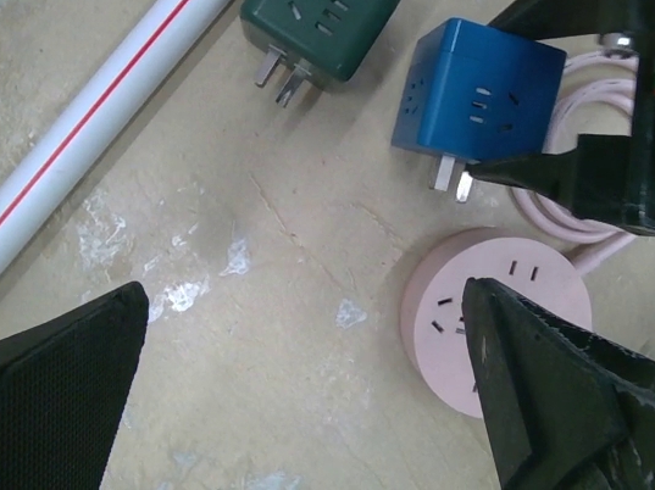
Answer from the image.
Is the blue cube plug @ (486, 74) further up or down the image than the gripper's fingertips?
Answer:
up
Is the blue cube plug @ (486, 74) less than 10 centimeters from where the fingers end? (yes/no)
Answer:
no
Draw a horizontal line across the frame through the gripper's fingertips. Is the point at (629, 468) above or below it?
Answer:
below
